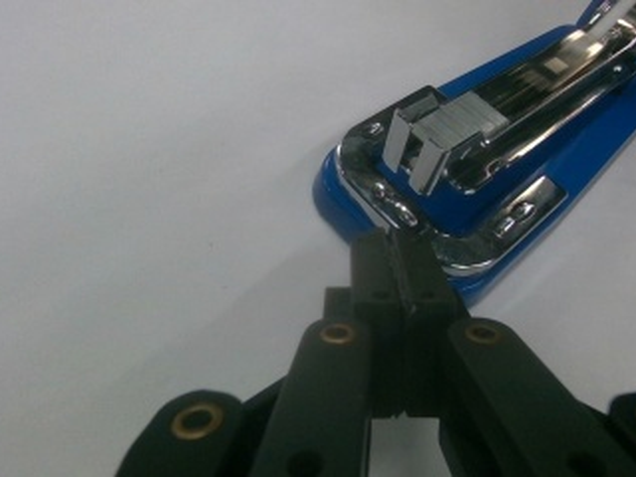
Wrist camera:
Q: Is distance camera to point [507, 313] smaller than 7 cm? (Y/N)
A: N
Q: need distance point [386, 402] to point [364, 38]
I need it in cm. Reply in plain English.
A: approx 14.1 cm
Q: Estimate the distance between the camera and point [265, 275]. I need it in cm. Reply in plain English.
A: The depth is 11.5 cm.
